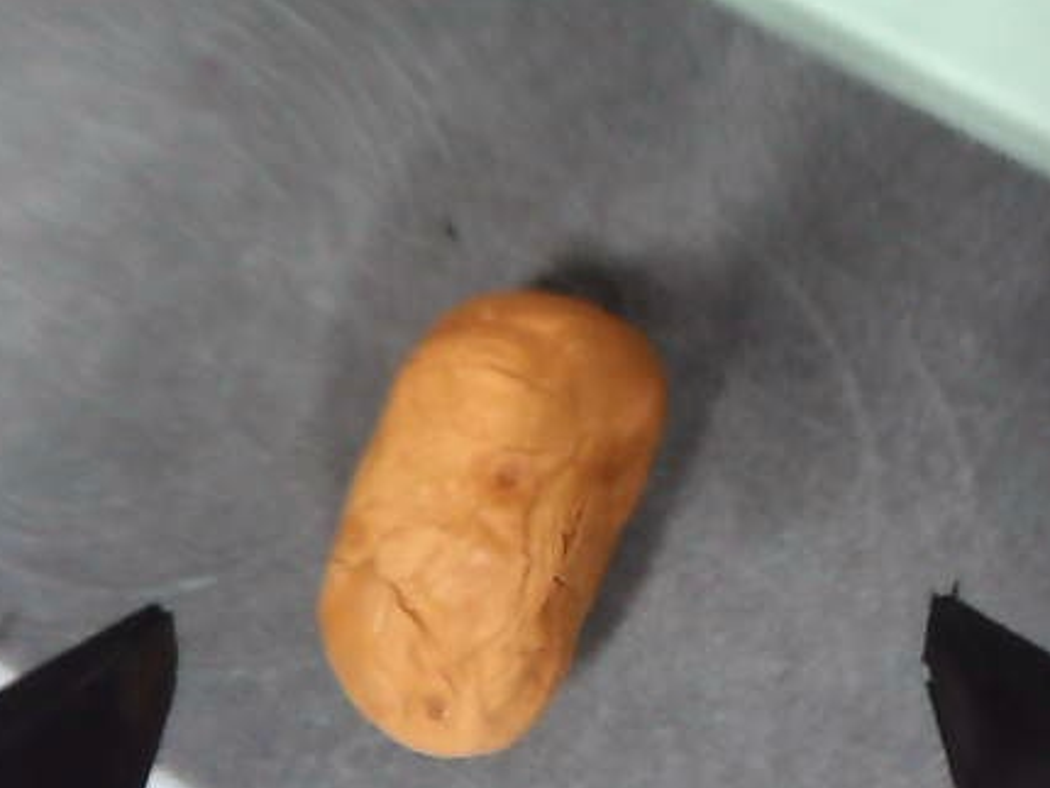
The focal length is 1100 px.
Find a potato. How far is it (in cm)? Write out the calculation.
Location: (506, 464)
Endpoints: (393, 738), (574, 300)
Span in pixels = sqrt((574 - 393)^2 + (738 - 300)^2) = 474 px
Physical span: about 9.0 cm
Distance from the camera = focal length * physical span / span in pixels = 1100 * 9.0 / 474 = 20.9 cm
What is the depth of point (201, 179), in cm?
25.1
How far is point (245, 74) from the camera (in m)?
0.248
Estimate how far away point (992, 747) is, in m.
0.105
